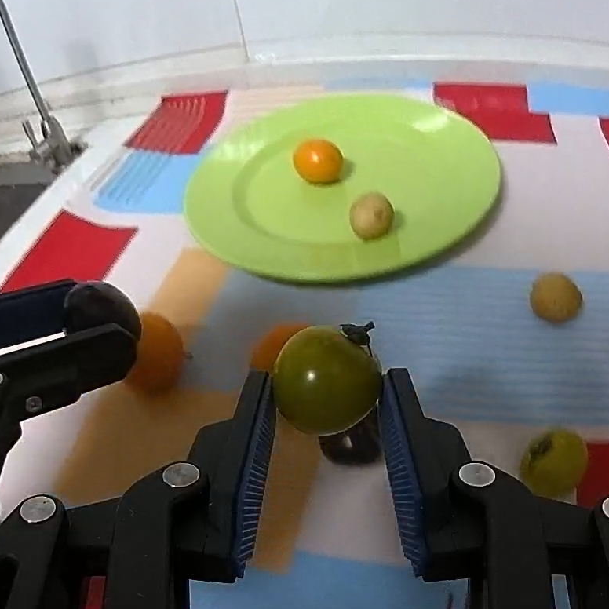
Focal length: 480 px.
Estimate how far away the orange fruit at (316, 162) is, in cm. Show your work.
Real span ~ 3.6 cm
Endpoints: (293, 162), (344, 162)
Apparent span = 344 - 293 = 51 px
Distance = focal length * real span / apparent span = 480 * 3.6 / 51 = 33.9 cm
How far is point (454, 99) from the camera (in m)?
0.40
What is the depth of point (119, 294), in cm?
13.8
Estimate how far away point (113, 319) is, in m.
0.13
